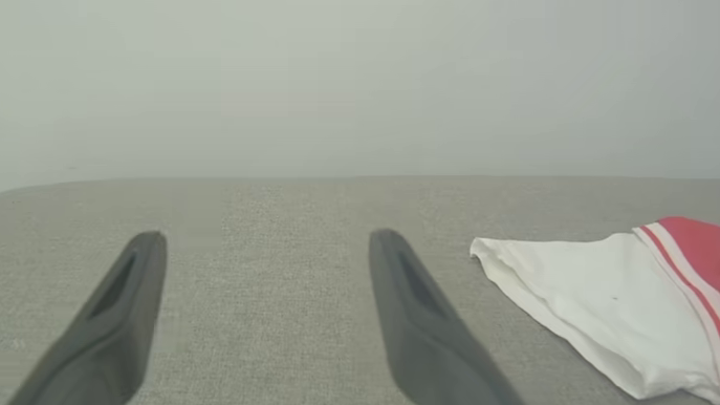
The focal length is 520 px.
Q1. What's the camera depth reading for the spot at column 497, row 183? Reply in plain English.
A1. 19.2 in.

Q2. Which is further off, the spot at column 193, row 149 or the spot at column 344, row 328? Reply in plain English.
A2. The spot at column 193, row 149 lies farther out.

Q3. Range to the spot at column 631, row 125? Reply in plain English.
A3. The spot at column 631, row 125 sits about 27.4 in away.

Q4. Range to the garment at pixel column 718, row 321? Reply in plain English.
A4. 11.4 in.

Q5. What's the range from the camera to the spot at column 177, row 325? Reply in plain English.
A5. I'd say 11.4 in.

Q6. What depth would a depth sensor at the camera report for the spot at column 238, row 269? Reply in plain English.
A6. Roughly 13.5 in from the viewpoint.

Q7. Estimate the camera's range to the spot at column 71, row 289. Reply in plain English.
A7. Estimated at 12.6 in.

